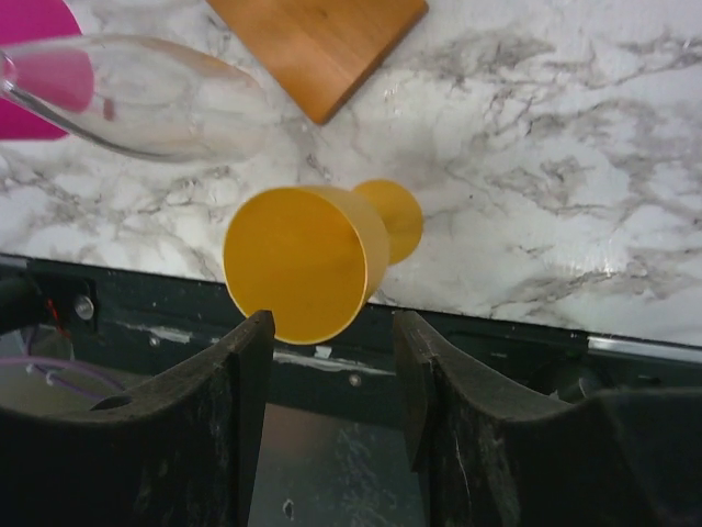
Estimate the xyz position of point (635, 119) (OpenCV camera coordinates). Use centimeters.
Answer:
(19.6, -10.1, 29.6)

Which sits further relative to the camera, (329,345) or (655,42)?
(329,345)

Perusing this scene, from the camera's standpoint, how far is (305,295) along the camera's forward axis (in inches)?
9.62

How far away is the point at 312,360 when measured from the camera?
16.80 inches

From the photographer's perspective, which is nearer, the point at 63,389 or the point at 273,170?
the point at 273,170

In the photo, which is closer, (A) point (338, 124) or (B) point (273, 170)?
(A) point (338, 124)

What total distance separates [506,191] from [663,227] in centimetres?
11.2

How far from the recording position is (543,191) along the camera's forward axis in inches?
12.82

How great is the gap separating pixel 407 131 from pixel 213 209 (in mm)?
203

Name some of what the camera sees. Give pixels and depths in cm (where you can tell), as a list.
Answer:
- yellow wine glass [302, 261]
- tabletop [527, 165]: 32.5 cm

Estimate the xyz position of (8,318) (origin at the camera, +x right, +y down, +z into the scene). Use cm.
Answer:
(-38.7, 6.0, 47.8)

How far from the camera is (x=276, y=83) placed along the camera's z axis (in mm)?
372

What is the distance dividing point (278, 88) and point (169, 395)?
34.6 cm

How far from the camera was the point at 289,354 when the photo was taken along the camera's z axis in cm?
43.4

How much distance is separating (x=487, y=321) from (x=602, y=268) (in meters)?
0.096

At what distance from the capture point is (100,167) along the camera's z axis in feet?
1.498

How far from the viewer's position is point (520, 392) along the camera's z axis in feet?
0.256

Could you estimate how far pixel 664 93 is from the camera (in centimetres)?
28.7
